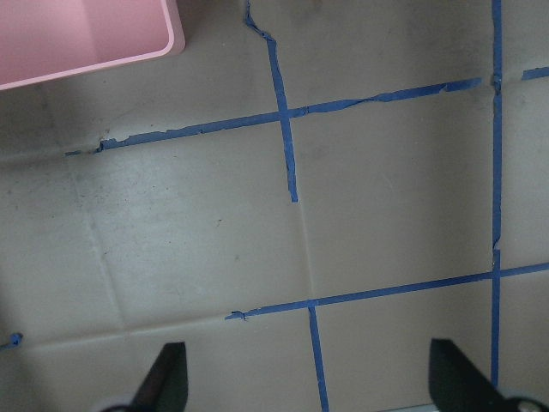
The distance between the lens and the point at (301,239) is 19.2 inches.
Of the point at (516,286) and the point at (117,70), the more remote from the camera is the point at (516,286).
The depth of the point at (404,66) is 16.9 inches.
